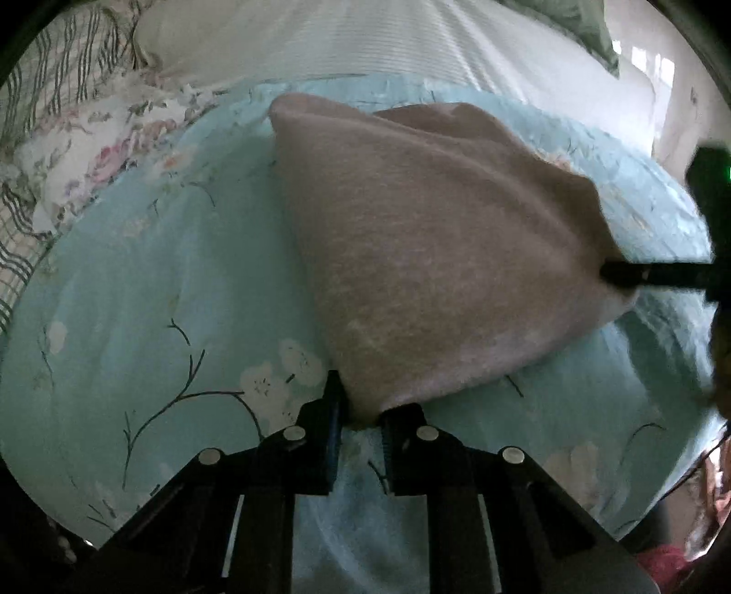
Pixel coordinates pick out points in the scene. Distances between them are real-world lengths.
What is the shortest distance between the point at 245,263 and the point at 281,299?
1.78 inches

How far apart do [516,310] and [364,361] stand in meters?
0.079

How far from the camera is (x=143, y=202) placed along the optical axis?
247mm

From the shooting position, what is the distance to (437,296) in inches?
5.01

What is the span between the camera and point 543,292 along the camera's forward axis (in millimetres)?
131

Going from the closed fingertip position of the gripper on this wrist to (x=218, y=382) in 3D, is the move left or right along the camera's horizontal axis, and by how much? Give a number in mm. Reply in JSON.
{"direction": "left", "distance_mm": 74}

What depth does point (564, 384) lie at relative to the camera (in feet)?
0.418

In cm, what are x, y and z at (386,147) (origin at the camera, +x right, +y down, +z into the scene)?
(1.8, -11.6, 18.1)

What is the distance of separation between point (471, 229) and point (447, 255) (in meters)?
0.028

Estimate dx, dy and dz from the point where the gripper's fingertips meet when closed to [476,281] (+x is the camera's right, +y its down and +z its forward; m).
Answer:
(0.057, -0.047, 0.001)

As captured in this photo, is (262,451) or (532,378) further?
(532,378)

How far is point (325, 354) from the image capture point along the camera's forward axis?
0.141 m

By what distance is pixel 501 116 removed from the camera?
0.382 metres

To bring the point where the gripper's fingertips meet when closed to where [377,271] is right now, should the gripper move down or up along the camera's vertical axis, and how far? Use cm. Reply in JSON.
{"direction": "up", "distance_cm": 5.2}

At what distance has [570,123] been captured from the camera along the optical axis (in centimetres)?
40.6

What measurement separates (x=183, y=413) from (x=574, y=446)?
21.0 centimetres

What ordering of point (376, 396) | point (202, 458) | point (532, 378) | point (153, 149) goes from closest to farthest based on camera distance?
1. point (202, 458)
2. point (376, 396)
3. point (532, 378)
4. point (153, 149)

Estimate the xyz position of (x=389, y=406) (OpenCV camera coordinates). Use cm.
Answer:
(1.1, 3.7, 10.2)

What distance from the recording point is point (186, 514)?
0.045m

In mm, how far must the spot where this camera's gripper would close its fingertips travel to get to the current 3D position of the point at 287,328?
50

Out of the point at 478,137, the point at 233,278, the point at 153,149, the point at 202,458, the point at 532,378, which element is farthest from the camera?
the point at 153,149

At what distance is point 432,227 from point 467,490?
12.6 cm

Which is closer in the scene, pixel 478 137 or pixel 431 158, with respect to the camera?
pixel 431 158

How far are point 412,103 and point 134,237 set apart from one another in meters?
0.443

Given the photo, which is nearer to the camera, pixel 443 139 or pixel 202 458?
pixel 202 458

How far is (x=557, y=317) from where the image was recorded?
0.413 feet

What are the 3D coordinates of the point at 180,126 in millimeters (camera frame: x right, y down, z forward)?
(-341, -342, 370)
